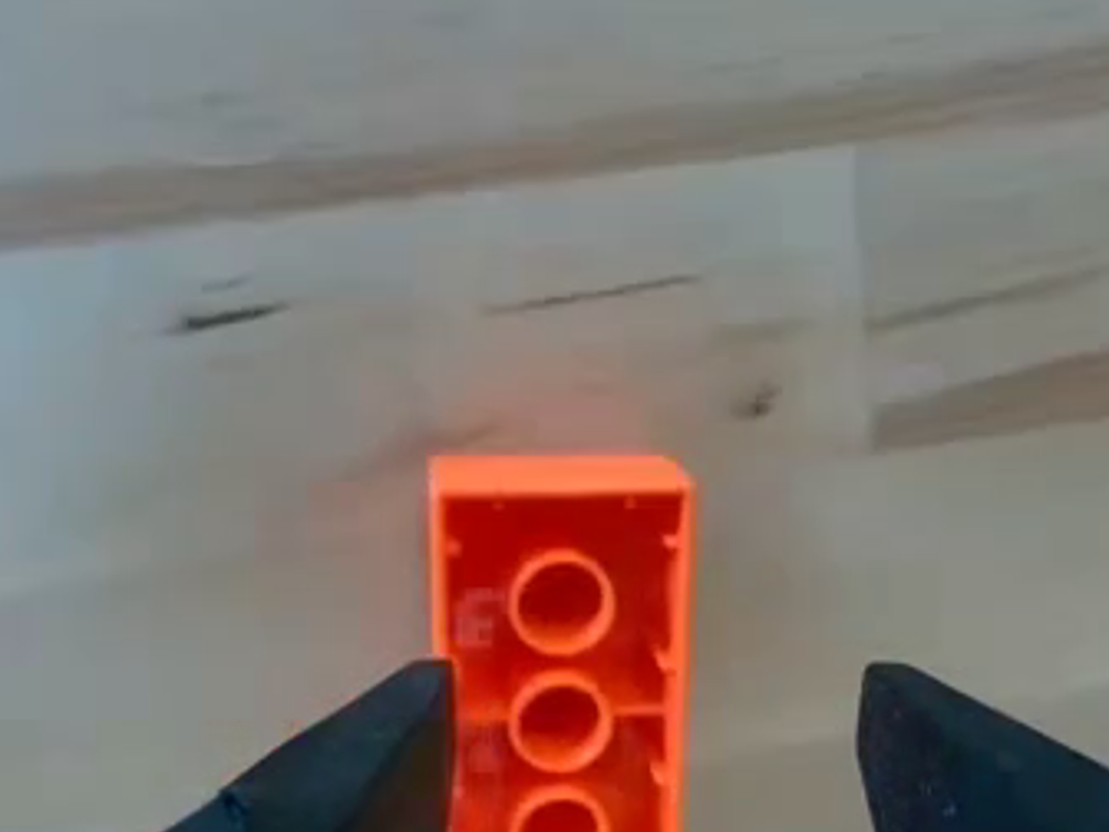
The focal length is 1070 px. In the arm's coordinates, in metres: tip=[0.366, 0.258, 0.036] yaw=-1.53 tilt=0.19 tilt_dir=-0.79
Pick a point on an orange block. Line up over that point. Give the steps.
Orange block: pixel (559, 526)
Going straight down, the gripper lands at: (642, 659)
Error right in the image ≈ -0.009 m
Error up in the image ≈ 0.015 m
Image right, in the arm's axes = (cos(yaw), sin(yaw)) = (cos(-1.53), sin(-1.53)) = (0.041, -0.999)
Image up, in the arm's axes = (-sin(yaw), cos(yaw)) = (0.999, 0.041)
Move = error right × image right + error up × image up = -0.009 × (0.041, -0.999) + 0.015 × (0.999, 0.041) = (0.015, 0.010) m
Goal = tip + move = (0.366, 0.258) + (0.015, 0.010) = (0.381, 0.268) m
Distance to move = √(0.015² + 0.010²) = 0.018 m
Lined up before the move (within 0.02 m)? 0.018 < 0.02, so yes
